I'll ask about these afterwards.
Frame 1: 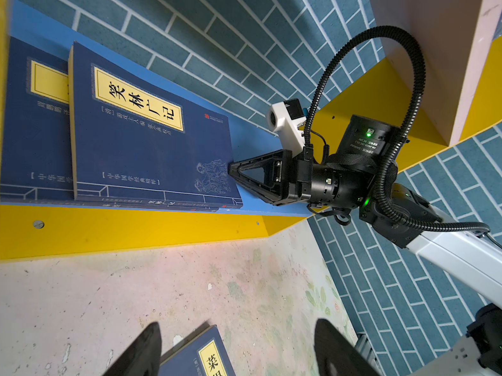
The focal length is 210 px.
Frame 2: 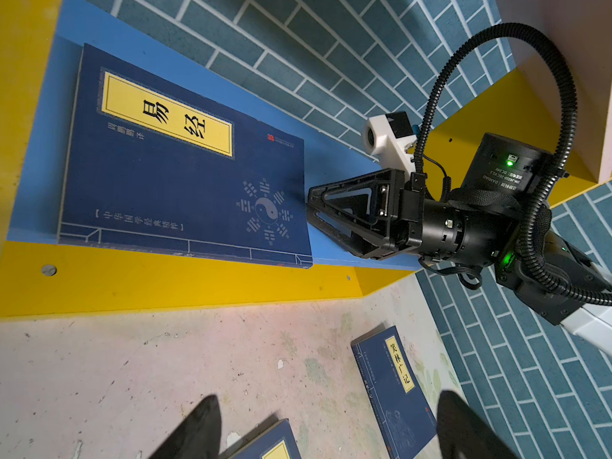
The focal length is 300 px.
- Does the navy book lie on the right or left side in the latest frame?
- Left.
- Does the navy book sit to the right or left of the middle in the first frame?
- Left.
